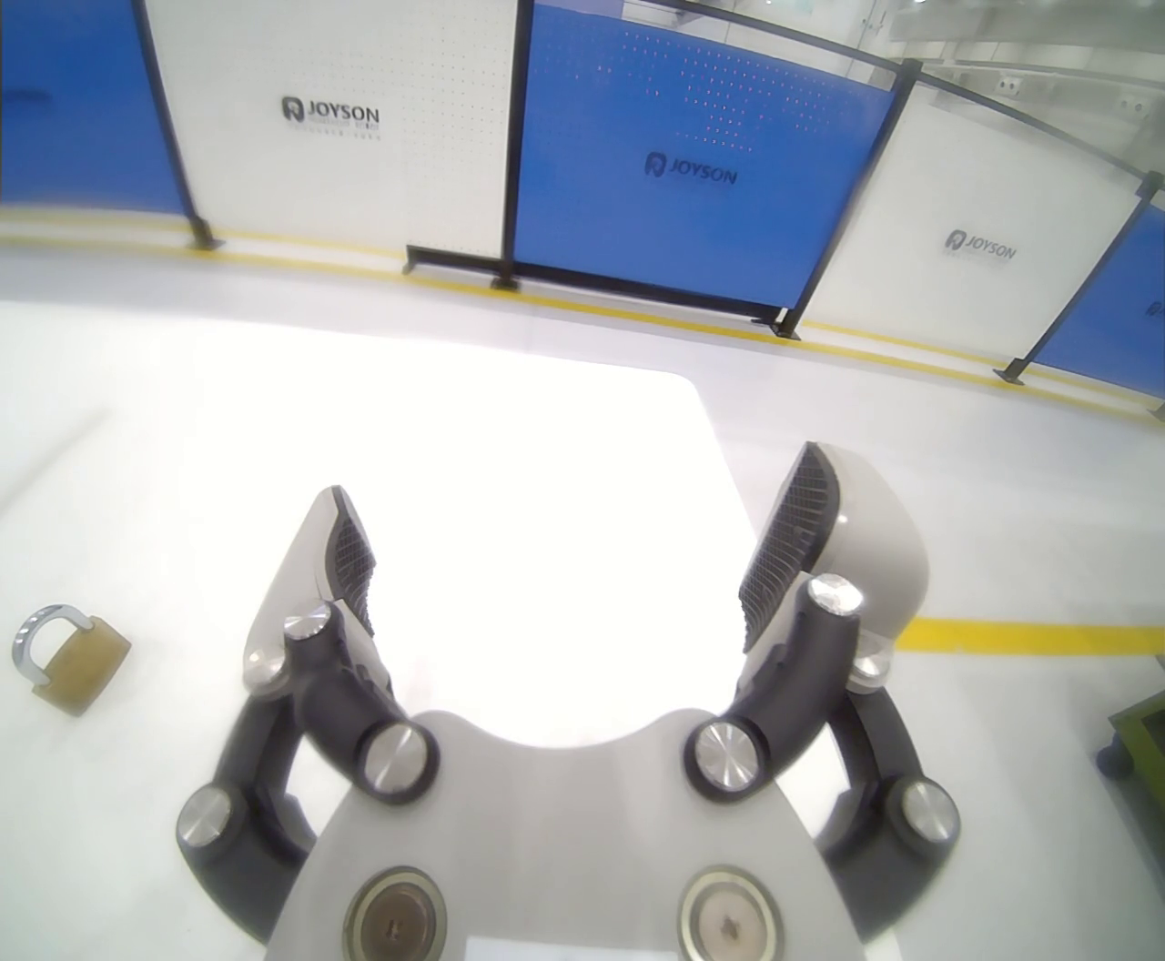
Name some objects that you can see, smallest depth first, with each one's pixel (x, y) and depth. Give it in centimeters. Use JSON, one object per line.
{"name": "white partition panel", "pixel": [379, 124], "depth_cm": 167.4}
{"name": "blue partition panel", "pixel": [663, 157], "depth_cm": 176.2}
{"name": "white partition panel", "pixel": [975, 226], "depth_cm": 191.9}

